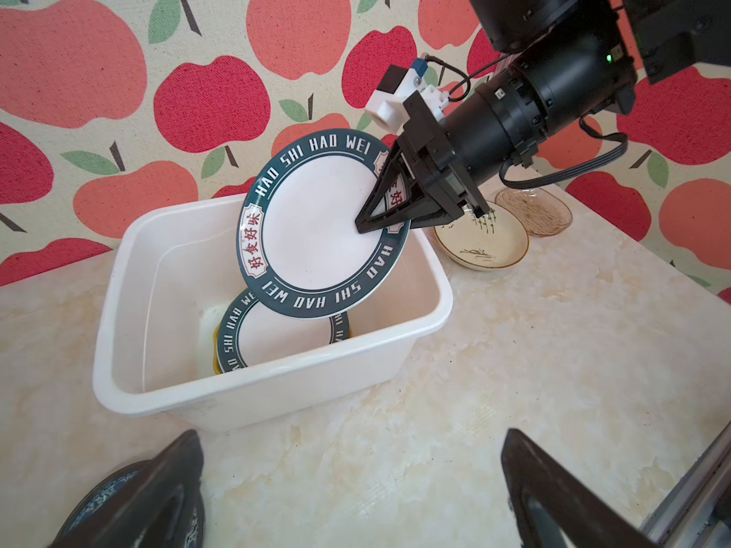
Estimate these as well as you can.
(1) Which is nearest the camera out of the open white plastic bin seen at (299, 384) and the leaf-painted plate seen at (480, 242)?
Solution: The open white plastic bin.
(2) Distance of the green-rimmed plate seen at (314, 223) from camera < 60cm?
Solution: Yep.
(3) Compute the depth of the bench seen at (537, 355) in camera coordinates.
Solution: About 48.2cm.
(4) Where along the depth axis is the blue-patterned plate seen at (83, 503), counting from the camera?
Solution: About 32.1cm.
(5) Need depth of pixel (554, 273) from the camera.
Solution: About 58.2cm.
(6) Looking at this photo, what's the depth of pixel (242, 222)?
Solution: About 31.4cm.
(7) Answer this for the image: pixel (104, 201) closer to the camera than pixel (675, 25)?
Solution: Nope.
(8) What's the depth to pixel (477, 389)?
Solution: About 44.4cm.
